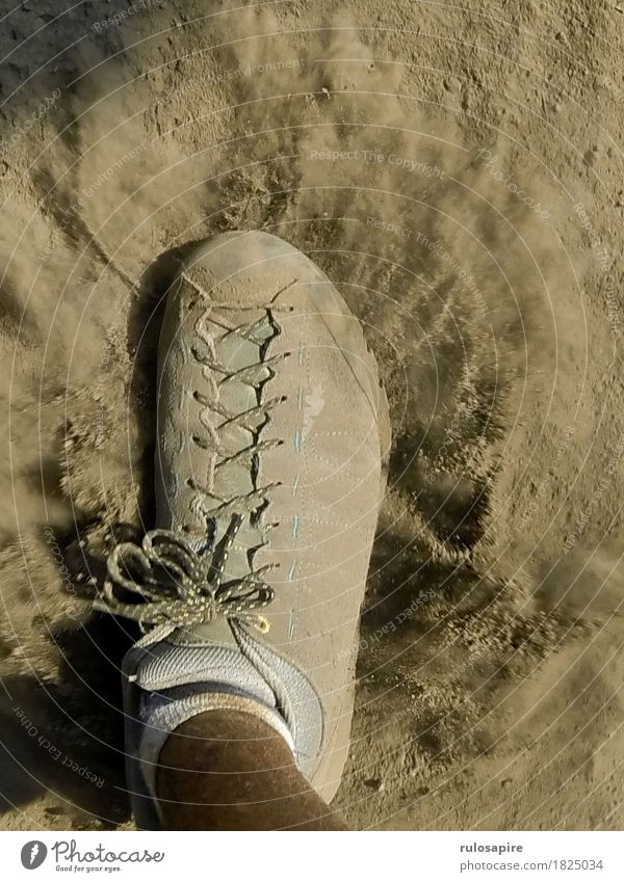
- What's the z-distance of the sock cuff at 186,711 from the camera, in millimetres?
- 464 mm
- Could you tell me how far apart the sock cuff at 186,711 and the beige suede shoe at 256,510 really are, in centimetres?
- 10.3 cm
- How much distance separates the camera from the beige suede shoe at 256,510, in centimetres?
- 52.2 cm
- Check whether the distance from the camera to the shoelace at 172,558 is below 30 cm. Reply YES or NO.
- NO
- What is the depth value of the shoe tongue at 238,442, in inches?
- 20.6 in
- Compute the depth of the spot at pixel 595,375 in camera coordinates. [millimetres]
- 515 mm
